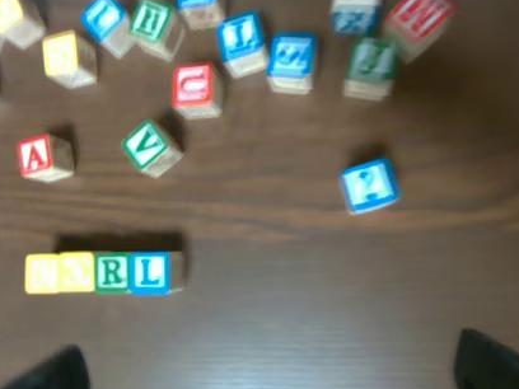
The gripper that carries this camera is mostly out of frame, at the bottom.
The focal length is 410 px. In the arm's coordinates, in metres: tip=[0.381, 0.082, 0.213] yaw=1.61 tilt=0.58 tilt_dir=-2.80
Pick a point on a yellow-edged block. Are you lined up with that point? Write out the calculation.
Yellow-edged block: at (75, 261)
Spot straight below the gripper: (317, 304)
Error right in the picture ≈ -0.182 m
Error up in the picture ≈ 0.031 m
Picture right, in the arm's axes = (cos(yaw), sin(yaw)) = (cos(1.61), sin(1.61)) = (-0.039, 0.999)
Picture up, in the arm's axes = (-sin(yaw), cos(yaw)) = (-0.999, -0.039)
Move = error right × picture right + error up × picture up = -0.182 × (-0.039, 0.999) + 0.031 × (-0.999, -0.039) = (-0.024, -0.183) m
Goal = tip + move = (0.381, 0.082) + (-0.024, -0.183) = (0.357, -0.101) m
Length of the move = √((-0.024)² + (-0.183)²) = 0.185 m
Lined up (within 0.02 m)? 0.185 ≥ 0.02, so no
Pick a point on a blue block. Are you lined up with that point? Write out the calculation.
Blue block: at (372, 192)
Spot straight below the gripper: (317, 304)
Error right in the picture ≈ 0.040 m
Error up in the picture ≈ 0.077 m
Picture right, in the arm's axes = (cos(yaw), sin(yaw)) = (cos(1.61), sin(1.61)) = (-0.039, 0.999)
Picture up, in the arm's axes = (-sin(yaw), cos(yaw)) = (-0.999, -0.039)
Move = error right × picture right + error up × picture up = 0.040 × (-0.039, 0.999) + 0.077 × (-0.999, -0.039) = (-0.078, 0.037) m
Goal = tip + move = (0.381, 0.082) + (-0.078, 0.037) = (0.303, 0.119) m
Length of the move = √((-0.078)² + 0.037²) = 0.086 m
Lined up (within 0.02 m)? 0.086 ≥ 0.02, so no
